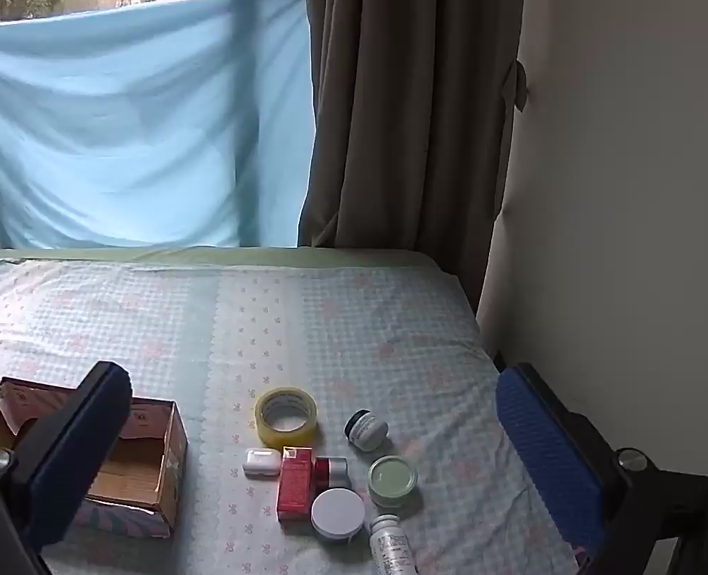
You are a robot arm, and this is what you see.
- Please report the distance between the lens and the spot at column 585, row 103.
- approx. 667 millimetres
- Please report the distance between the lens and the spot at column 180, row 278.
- approx. 926 millimetres
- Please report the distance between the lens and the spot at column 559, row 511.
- approx. 81 millimetres
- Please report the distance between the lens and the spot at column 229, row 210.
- approx. 1236 millimetres
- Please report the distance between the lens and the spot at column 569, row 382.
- approx. 773 millimetres
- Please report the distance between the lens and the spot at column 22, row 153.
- approx. 994 millimetres
